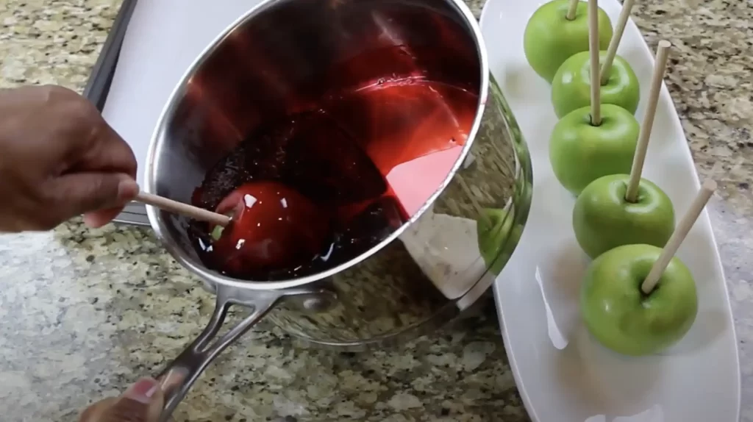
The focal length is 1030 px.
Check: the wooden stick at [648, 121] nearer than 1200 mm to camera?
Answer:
yes
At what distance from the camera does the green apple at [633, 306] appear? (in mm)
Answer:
623 mm
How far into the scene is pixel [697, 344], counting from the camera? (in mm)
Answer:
639 mm
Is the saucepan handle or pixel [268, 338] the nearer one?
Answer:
the saucepan handle
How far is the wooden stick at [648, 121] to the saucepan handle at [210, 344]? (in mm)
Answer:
287 mm
